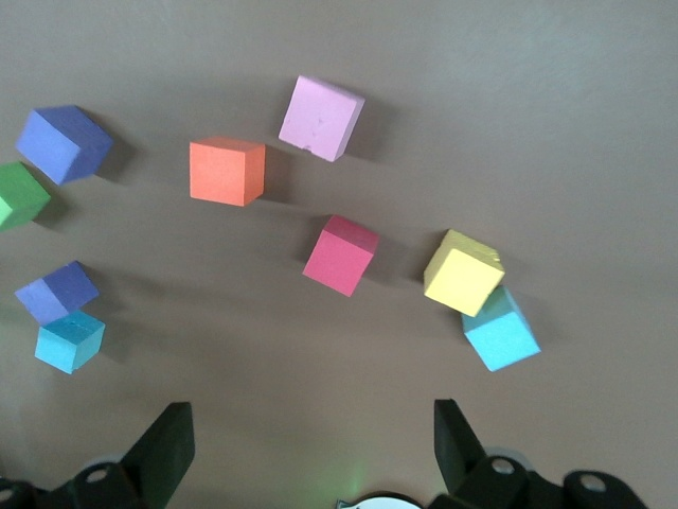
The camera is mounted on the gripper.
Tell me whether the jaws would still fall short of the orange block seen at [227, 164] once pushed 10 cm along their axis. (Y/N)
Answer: Y
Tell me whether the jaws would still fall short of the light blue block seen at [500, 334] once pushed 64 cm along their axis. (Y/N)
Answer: N
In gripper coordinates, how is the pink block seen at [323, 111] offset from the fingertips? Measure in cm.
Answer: Using the gripper's own axes, the move from the fingertips to the pink block seen at [323, 111] is 0.4 cm to the left, 16.9 cm up and 24.4 cm forward.
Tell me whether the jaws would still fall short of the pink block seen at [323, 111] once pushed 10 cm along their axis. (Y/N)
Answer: Y
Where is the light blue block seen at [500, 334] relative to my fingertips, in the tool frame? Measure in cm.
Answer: It's 18.5 cm to the right, 5.6 cm down and 27.0 cm forward in the gripper's frame.
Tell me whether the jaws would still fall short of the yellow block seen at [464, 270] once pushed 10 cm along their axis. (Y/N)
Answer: Y
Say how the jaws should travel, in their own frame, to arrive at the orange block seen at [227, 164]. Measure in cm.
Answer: In gripper coordinates, the offset from the fingertips to the orange block seen at [227, 164] is 10.5 cm to the left, 12.3 cm up and 27.7 cm forward.
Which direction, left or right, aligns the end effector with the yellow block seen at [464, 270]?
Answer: Confirmed: right.
